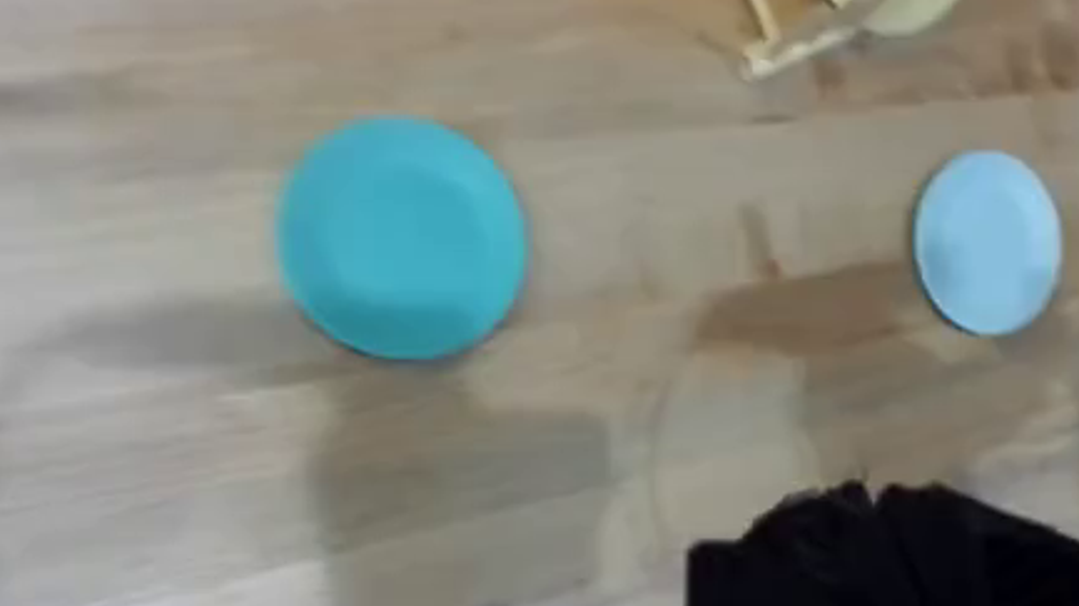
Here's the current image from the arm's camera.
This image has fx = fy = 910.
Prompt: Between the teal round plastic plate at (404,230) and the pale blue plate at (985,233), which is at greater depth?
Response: The pale blue plate

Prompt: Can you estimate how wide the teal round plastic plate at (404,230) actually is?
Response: 11 cm

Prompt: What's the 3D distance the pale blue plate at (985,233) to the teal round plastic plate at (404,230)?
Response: 35 cm

